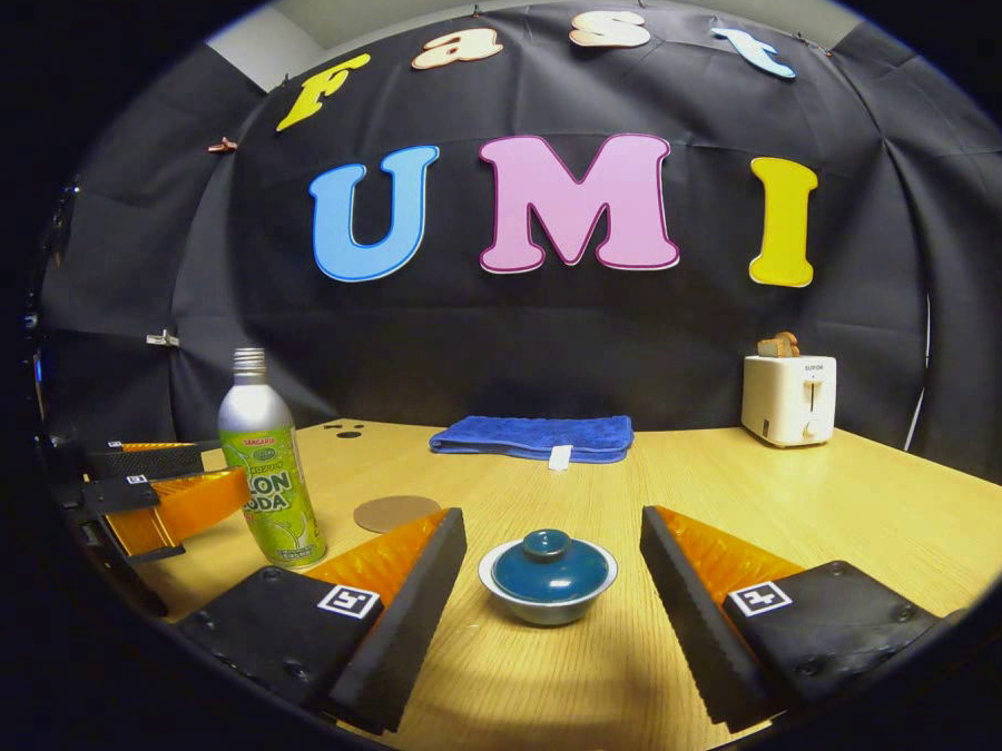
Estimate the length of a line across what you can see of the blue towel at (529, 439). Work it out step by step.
Physical span ≈ 37.1 cm
Edge pixels: (430, 439), (631, 439)
Span in the image = 631 − 430 = 201 px
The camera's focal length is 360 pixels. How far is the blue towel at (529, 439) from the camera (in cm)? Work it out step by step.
Depth = focal length × physical span ÷ span in the image = 360 × 37.1 ÷ 201 = 66.4 cm
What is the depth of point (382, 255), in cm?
66.2
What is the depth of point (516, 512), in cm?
37.7
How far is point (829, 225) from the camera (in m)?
0.559
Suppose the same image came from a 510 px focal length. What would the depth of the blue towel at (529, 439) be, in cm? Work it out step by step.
Depth = focal length × physical span ÷ span in the image = 510 × 37.1 ÷ 201 = 94.1 cm
